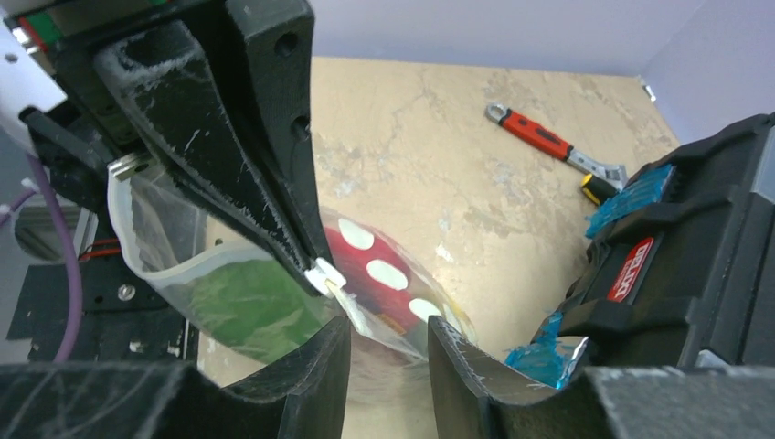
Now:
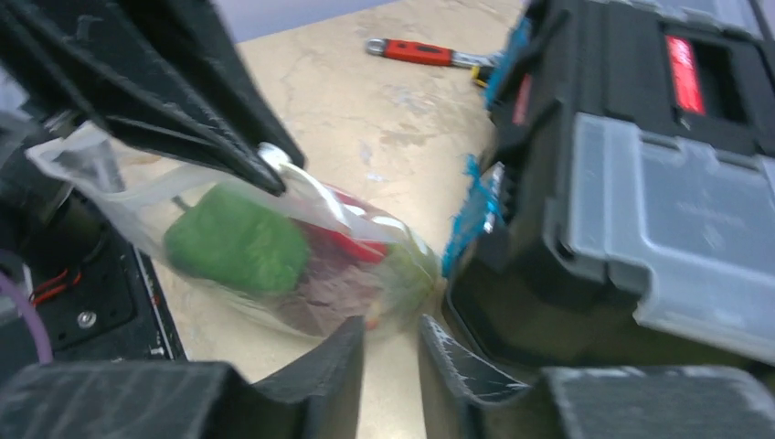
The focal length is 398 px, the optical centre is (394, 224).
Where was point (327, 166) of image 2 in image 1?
[402, 223]
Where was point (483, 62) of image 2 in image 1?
[598, 172]
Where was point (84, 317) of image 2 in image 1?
[124, 290]
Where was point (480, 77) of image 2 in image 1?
[589, 186]
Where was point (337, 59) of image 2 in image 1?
[454, 112]
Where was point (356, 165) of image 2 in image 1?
[431, 232]
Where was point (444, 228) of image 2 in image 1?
[492, 338]
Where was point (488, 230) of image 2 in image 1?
hidden
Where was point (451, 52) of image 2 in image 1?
[570, 148]
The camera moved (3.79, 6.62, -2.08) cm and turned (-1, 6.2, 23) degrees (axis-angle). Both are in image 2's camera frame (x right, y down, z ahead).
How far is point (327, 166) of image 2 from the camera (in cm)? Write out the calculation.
In image 1: (402, 223)
Lens distortion: small
Without the rotation = (402, 223) rotated by (1, -6.2, -23) degrees = (358, 222)
Parallax in y = 222 - 166 = 56 px
Pixels from centre = 222 - 224 = -2 px
Depth = (focal length * move down - pixels from centre * move ahead) / parallax = (398 * 6.62 - (-2) * (-2.08)) / 56 = (2634.76 - 4.16) / 56 = 2630.6 / 56 = 47.0 cm
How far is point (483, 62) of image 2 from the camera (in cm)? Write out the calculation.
In image 1: (598, 172)
Lens distortion: small
Without the rotation = (598, 172) rotated by (1, -6.2, -23) degrees = (512, 103)
Parallax in y = 103 - 62 = 41 px
Pixels from centre = 103 - 224 = -121 px
Depth = (focal length * move down - pixels from centre * move ahead) / parallax = (398 * 6.62 - (-121) * (-2.08)) / 41 = (2634.76 - 251.68) / 41 = 2383.08 / 41 = 58.1 cm
